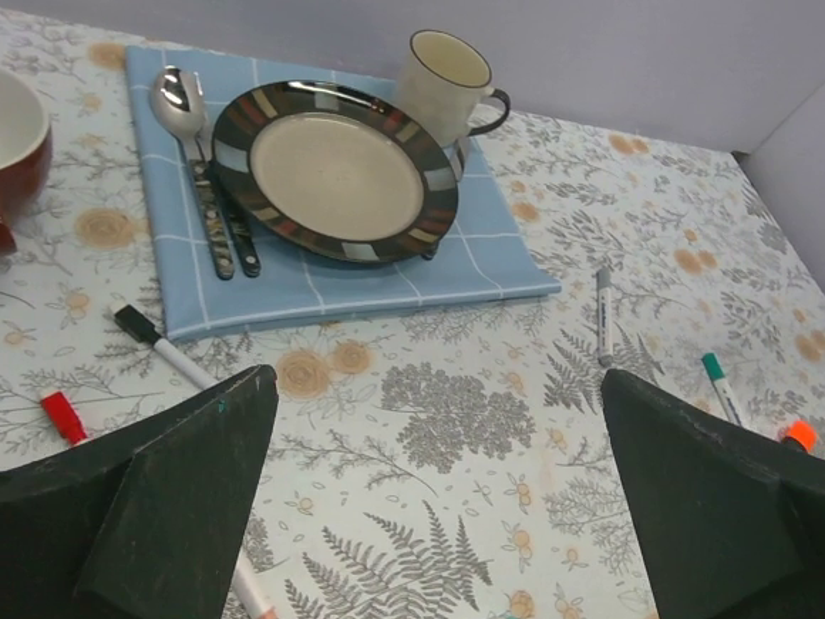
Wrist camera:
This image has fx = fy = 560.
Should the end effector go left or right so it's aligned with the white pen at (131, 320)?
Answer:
Left
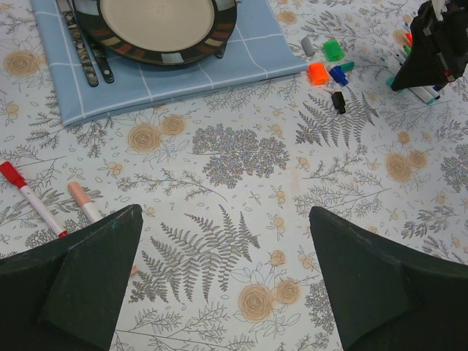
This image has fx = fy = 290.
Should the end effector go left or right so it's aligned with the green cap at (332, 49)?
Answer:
Right
